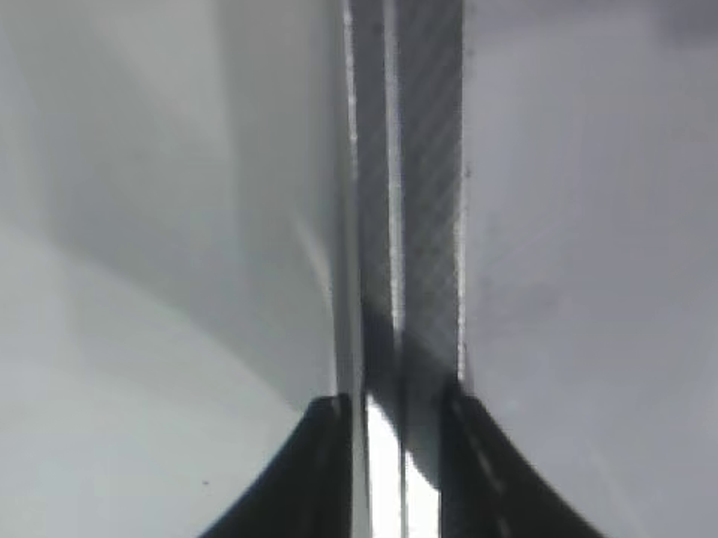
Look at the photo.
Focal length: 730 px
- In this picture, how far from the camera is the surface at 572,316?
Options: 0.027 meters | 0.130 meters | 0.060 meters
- 0.130 meters
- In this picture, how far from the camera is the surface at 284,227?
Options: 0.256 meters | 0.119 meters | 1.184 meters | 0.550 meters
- 0.119 meters
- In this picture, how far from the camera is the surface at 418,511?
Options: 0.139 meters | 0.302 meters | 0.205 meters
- 0.139 meters
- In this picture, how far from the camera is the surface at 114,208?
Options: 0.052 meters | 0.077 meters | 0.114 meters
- 0.114 meters
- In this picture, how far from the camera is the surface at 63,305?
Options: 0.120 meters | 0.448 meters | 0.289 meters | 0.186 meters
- 0.120 meters
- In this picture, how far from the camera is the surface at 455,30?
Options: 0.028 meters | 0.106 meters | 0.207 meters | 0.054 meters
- 0.106 meters
